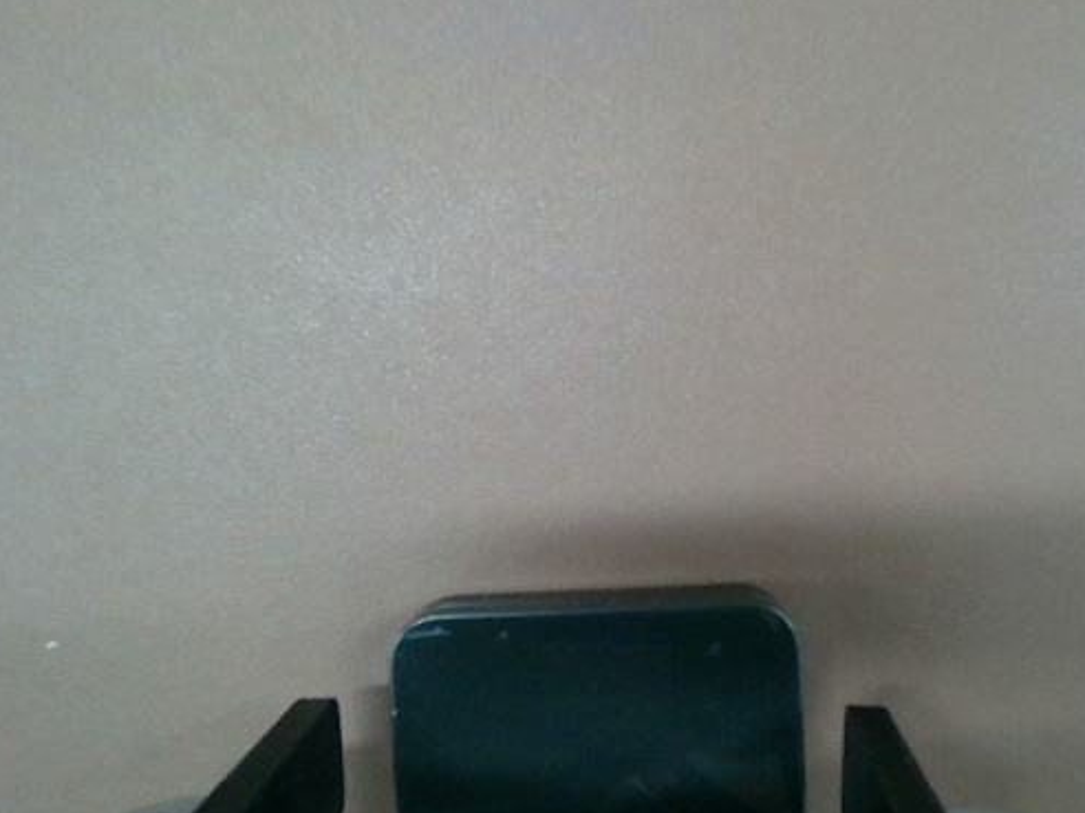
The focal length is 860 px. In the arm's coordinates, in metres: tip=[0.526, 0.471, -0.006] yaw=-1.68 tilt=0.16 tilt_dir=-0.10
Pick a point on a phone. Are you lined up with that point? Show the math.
Phone: at (598, 743)
Where the gripper would land: (599, 725)
Gap right in the picture: about 0.001 m
Gap up in the picture: about 0.001 m
Picture right, in the arm's axes = (cos(yaw), sin(yaw)) = (cos(-1.68), sin(-1.68)) = (-0.109, -0.994)
Picture up, in the arm's axes = (-sin(yaw), cos(yaw)) = (0.994, -0.109)
Move = gap right * picture right + gap up * picture up = 0.001 * (-0.109, -0.994) + 0.001 * (0.994, -0.109) = (0.001, -0.001) m
New position = tip + move = (0.526, 0.471) + (0.001, -0.001) = (0.527, 0.470) m
Distance to move = sqrt(0.001^2 + (-0.001)^2) = 0.001 m
Lined up (within 0.02 m)? 0.001 < 0.02, so yes
